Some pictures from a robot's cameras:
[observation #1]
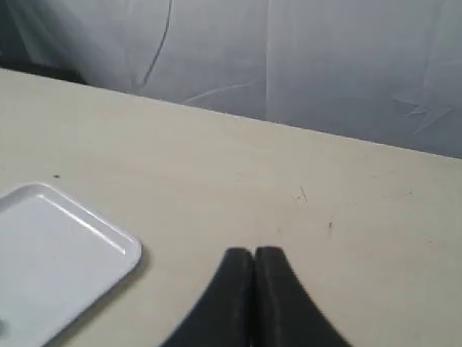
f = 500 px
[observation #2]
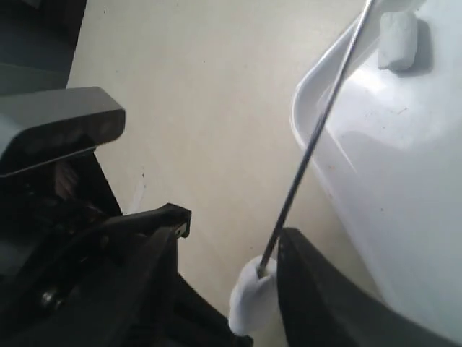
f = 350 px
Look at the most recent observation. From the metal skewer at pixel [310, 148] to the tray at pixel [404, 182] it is 6 cm.
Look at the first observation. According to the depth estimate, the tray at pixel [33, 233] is 56 cm from the camera.
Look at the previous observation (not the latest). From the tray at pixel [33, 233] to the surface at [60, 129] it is 20 cm.
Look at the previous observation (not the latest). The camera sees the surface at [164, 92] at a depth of 98 cm.
